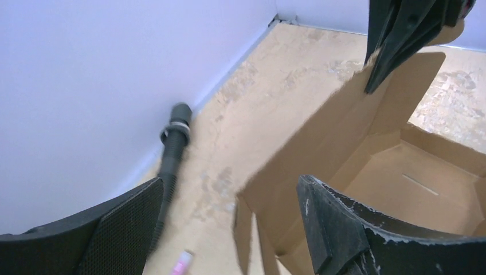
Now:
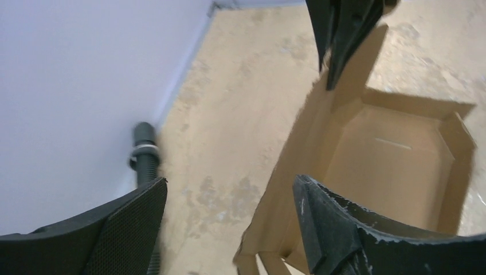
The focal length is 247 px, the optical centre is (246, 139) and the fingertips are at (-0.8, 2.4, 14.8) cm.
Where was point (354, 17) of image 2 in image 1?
[410, 19]
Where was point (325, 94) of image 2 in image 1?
[361, 98]
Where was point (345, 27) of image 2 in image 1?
[399, 29]
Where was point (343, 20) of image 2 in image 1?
[399, 22]
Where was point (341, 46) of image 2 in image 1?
[390, 46]
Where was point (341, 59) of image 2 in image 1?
[388, 61]
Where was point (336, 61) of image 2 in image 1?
[382, 61]
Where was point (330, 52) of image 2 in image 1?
[379, 52]
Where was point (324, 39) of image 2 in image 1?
[376, 38]
